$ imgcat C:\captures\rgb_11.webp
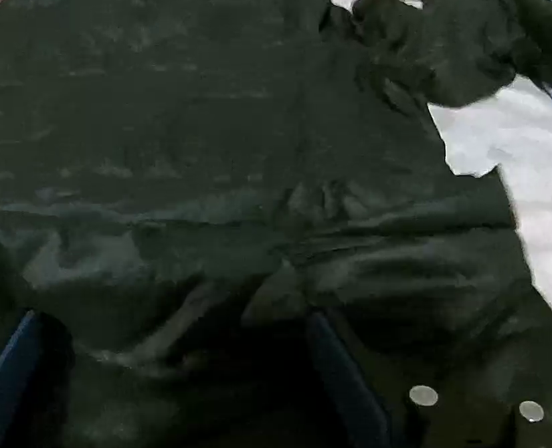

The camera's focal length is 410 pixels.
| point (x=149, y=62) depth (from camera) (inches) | 11.1 |
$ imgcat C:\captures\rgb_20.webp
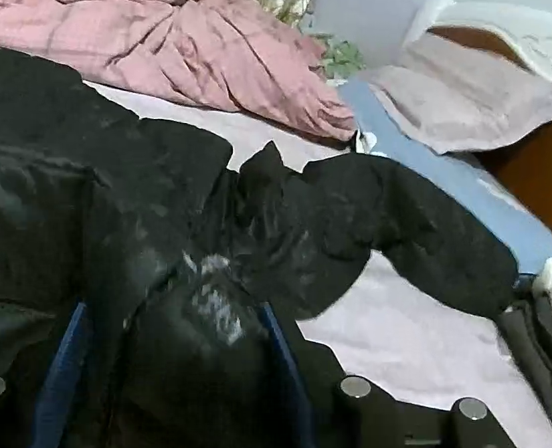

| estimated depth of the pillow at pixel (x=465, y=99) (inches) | 31.7 |
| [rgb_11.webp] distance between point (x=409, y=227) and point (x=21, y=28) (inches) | 17.0 |
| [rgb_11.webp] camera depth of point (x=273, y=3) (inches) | 14.7 |
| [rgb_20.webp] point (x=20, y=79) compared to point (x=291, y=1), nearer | point (x=20, y=79) |
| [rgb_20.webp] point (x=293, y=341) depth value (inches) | 3.9 |
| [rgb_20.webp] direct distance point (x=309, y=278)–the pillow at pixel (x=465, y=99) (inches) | 26.8 |
